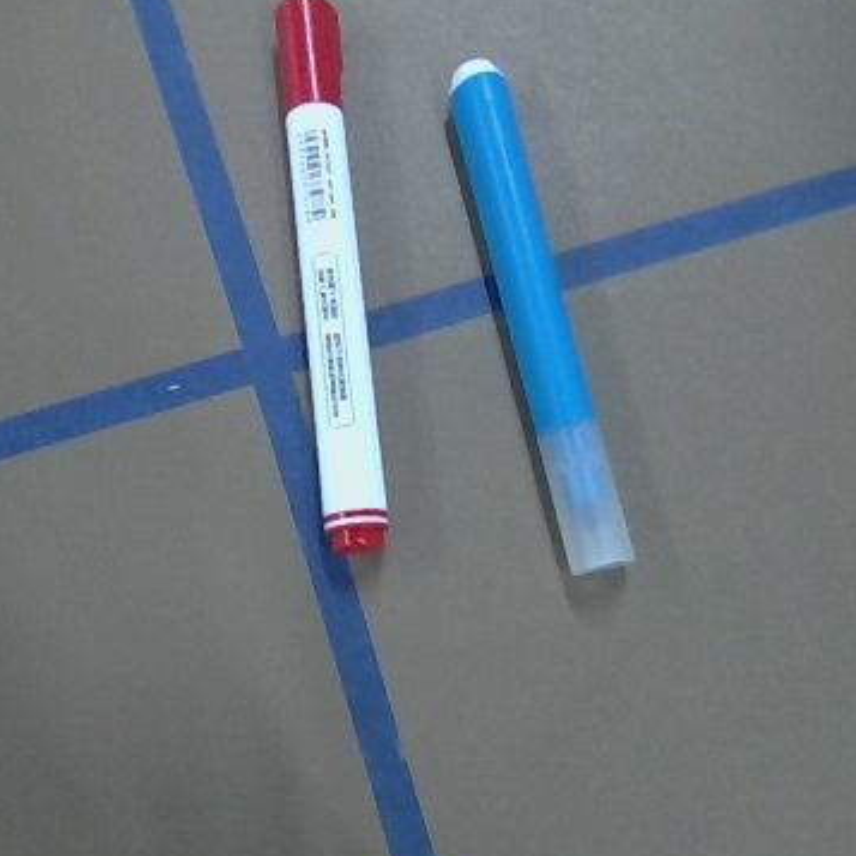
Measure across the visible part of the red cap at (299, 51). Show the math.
Physical size ≈ 1.5 cm
Opposite edges: (278, 53), (338, 49)
Apparent size = √((338 − 278)² + (53 − 49)²) = 60 px
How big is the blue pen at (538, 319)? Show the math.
Physical size ≈ 13.3 cm
Opposite edges: (472, 60), (602, 566)
Apparent size = √((602 − 472)² + (566 − 60)²) = 522 px
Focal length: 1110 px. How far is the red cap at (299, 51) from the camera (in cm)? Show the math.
Depth = focal length × physical size ÷ apparent size = 1110 × 1.5 ÷ 60 = 27.8 cm
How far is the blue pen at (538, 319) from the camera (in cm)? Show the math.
Depth = focal length × physical size ÷ apparent size = 1110 × 13.3 ÷ 522 = 28.3 cm
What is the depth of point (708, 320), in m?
0.283
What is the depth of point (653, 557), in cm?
27.4
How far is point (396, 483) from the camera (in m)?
0.279
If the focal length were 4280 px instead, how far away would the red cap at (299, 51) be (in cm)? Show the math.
Depth = focal length × physical size ÷ apparent size = 4280 × 1.5 ÷ 60 = 107.0 cm
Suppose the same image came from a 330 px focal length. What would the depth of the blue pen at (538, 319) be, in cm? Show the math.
Depth = focal length × physical size ÷ apparent size = 330 × 13.3 ÷ 522 = 8.4 cm
